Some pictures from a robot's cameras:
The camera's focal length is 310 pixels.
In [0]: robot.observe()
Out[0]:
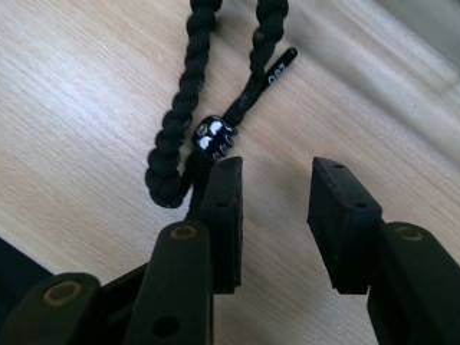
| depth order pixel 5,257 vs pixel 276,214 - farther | Pixel 5,257. |
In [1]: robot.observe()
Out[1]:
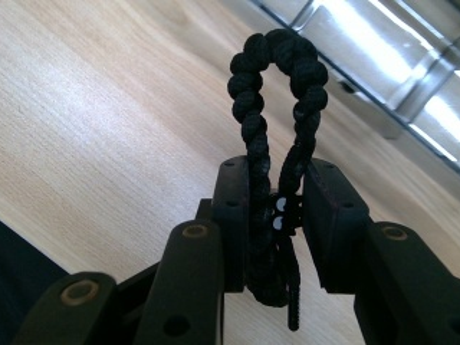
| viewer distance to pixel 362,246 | 71 mm. |
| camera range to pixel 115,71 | 150 mm. |
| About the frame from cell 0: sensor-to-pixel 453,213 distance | 112 mm. |
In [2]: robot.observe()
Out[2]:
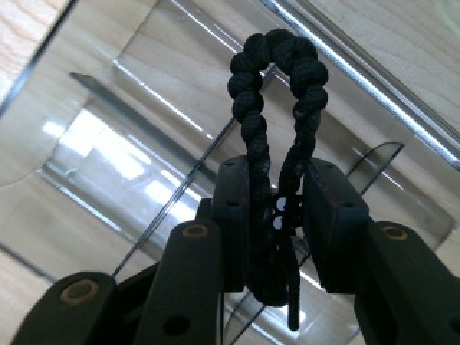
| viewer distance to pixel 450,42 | 136 mm. |
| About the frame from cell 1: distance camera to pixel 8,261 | 207 mm. |
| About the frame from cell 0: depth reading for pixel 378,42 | 106 mm. |
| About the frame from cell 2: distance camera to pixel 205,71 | 143 mm. |
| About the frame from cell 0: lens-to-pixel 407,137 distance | 110 mm. |
